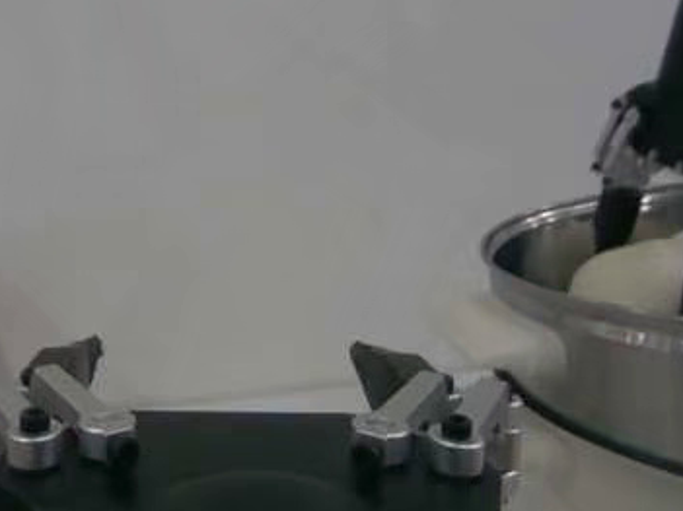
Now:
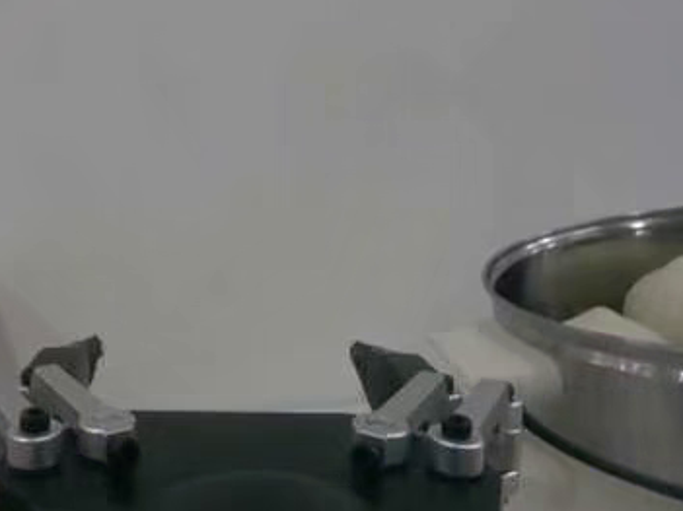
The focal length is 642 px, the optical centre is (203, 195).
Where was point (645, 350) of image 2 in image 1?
[651, 320]
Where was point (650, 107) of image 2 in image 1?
hidden
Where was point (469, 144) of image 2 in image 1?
[462, 120]
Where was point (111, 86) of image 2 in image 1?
[95, 56]
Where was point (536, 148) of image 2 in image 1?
[529, 124]
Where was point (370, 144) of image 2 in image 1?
[361, 119]
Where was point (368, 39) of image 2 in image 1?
[360, 10]
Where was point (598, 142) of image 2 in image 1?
[592, 119]
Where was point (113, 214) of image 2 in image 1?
[96, 189]
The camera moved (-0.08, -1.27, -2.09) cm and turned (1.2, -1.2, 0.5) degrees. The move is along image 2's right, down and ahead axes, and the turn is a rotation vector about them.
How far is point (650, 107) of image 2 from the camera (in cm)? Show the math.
Match in image 1: hidden, so can't triangulate
Estimated depth ≈ 65.9 cm
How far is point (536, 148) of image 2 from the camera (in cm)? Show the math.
Match in image 1: (529, 124)
Lens distortion: small
Corrected for the turn = (529, 124) rotated by (-1.2, 1.2, -0.5) degrees = (545, 134)
Parallax in y = 134 - 148 = -14 px
Pixels from centre = 134 - 195 = -61 px
Depth = (focal length * move down - pixels from centre * move ahead) / parallax = (642 * (-1.27) - (-61) * (-2.09)) / (-14) = (-815.34 - 127.49) / (-14) = -942.83 / (-14) = 67.3 cm
